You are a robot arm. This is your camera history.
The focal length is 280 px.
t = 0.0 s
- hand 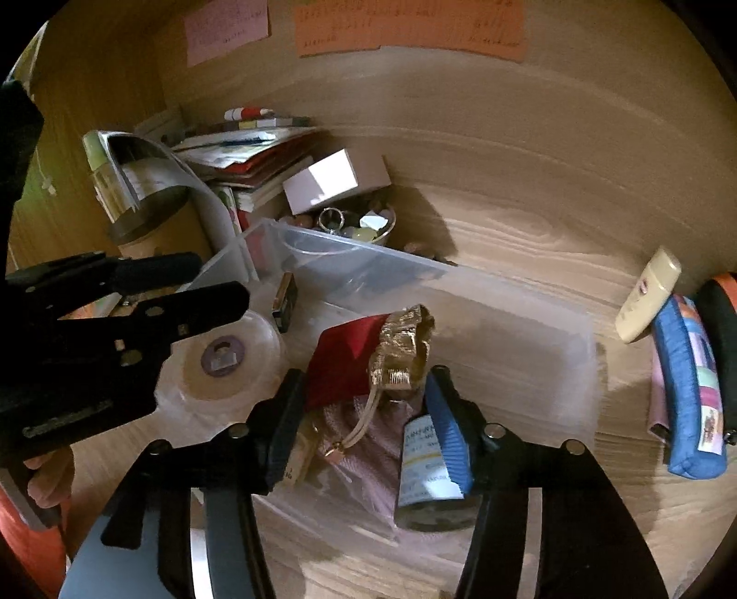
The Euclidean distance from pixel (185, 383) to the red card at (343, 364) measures 9 cm.
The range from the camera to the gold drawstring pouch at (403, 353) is 14 cm.
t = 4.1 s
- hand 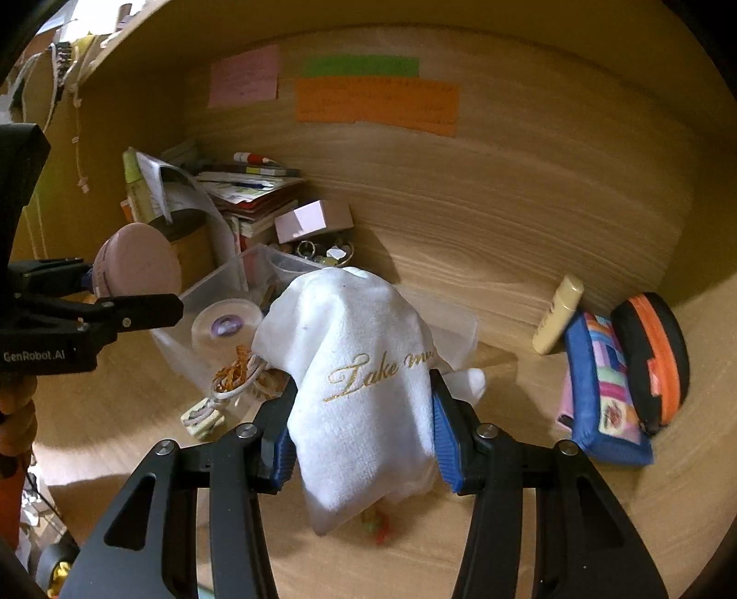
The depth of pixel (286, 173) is 34 cm.
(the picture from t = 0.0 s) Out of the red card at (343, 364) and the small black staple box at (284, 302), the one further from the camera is the small black staple box.
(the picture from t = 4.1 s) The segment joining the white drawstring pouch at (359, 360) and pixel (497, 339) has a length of 29 cm.
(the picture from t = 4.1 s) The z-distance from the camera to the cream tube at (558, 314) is 26 cm.
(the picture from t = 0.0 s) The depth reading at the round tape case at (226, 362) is 14 cm.
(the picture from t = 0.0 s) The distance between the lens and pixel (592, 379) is 11 cm.
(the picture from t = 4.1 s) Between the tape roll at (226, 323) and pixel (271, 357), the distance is 13 cm.
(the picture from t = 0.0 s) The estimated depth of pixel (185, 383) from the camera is 13 cm.
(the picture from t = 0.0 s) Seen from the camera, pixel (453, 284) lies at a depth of 17 cm.
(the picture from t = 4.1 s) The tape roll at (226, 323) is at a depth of 22 cm.
